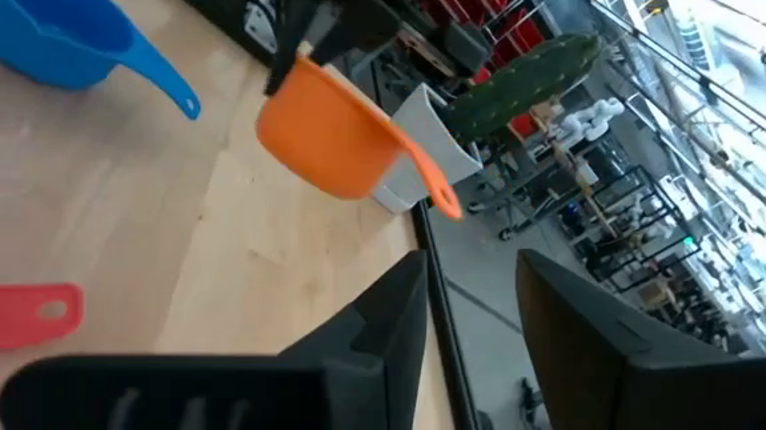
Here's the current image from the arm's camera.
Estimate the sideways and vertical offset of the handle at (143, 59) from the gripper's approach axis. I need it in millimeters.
218 to the left, 38 up
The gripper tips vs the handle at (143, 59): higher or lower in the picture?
lower
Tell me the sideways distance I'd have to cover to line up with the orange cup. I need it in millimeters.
63 to the left
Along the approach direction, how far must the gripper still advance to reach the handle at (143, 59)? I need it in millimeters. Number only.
226
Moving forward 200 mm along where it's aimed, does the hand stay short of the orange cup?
no
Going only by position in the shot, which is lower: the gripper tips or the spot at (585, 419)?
the spot at (585, 419)
